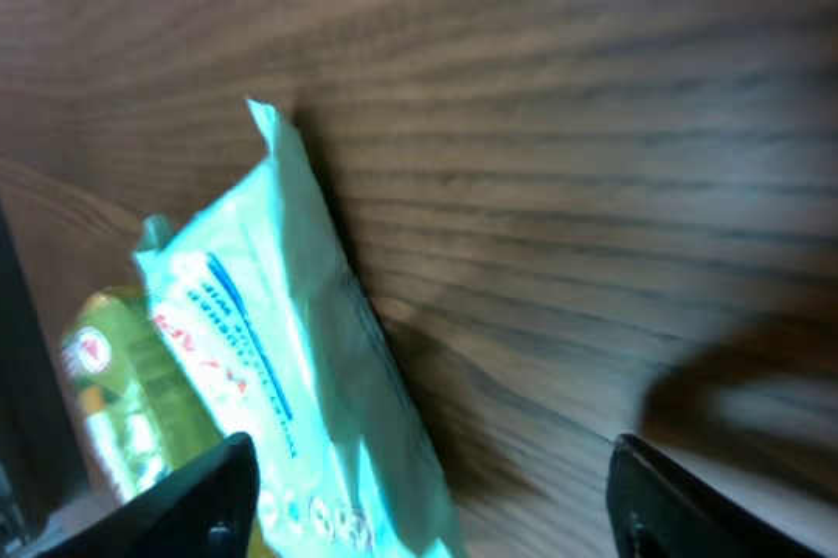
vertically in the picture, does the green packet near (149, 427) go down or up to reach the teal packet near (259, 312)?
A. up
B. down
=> A
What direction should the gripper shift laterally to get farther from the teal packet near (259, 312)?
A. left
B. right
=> B
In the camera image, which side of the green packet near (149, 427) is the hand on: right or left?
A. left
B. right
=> B
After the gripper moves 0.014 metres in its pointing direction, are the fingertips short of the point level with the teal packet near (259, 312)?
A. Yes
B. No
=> A
